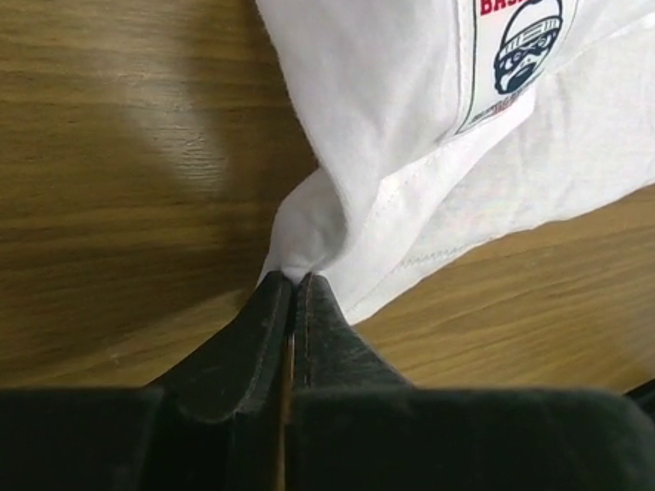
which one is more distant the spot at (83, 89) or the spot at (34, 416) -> the spot at (83, 89)
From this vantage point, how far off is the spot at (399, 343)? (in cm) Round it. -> roughly 21cm
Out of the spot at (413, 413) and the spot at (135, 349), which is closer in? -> the spot at (413, 413)
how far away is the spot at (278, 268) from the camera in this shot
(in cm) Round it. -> roughly 14cm
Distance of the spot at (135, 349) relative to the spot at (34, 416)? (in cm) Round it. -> roughly 11cm
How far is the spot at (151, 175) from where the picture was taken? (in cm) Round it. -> roughly 12cm
